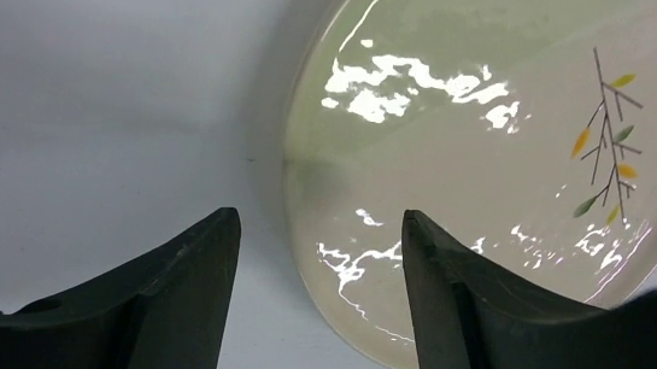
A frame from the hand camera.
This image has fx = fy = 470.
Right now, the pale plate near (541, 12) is 0.117 m from the gripper tips.
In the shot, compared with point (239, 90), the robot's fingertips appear lower.
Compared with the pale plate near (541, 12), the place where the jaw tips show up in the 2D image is lower.
